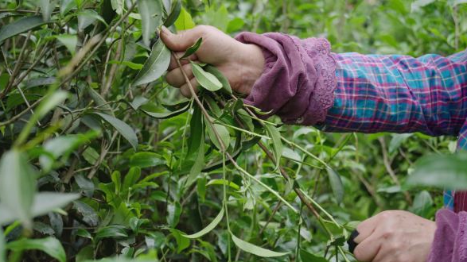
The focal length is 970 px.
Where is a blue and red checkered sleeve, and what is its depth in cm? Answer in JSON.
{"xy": [405, 92], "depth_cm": 139.2}
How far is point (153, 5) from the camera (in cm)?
101.4
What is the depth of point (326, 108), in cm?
133.1
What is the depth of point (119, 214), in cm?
121.1
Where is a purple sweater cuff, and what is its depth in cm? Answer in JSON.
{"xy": [293, 77], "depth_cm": 127.3}
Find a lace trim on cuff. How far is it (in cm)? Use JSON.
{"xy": [321, 81], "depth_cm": 132.5}
